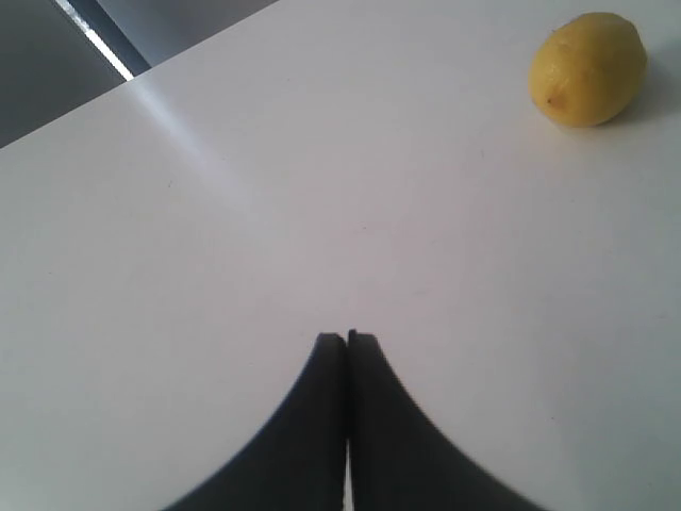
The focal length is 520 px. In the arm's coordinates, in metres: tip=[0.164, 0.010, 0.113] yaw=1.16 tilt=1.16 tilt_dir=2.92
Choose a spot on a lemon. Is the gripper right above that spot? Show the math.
Lemon: pixel (587, 69)
Going straight down, the gripper lands: below the image
Error right in the image ~ 0.103 m
Error up in the image ~ 0.184 m
Image right, in the arm's axes = (cos(yaw), sin(yaw)) = (cos(1.16), sin(1.16)) = (0.399, 0.917)
Image up, in the arm's axes = (-sin(yaw), cos(yaw)) = (-0.917, 0.399)
Move = error right * image right + error up * image up = 0.103 * (0.399, 0.917) + 0.184 * (-0.917, 0.399) = (-0.128, 0.168) m
Target = tip + move = (0.164, 0.010) + (-0.128, 0.168) = (0.036, 0.178) m
Distance to move = sqrt((-0.128)**2 + 0.168**2) = 0.211 m
Lined up (within 0.02 m)? 0.211 >= 0.02, so no
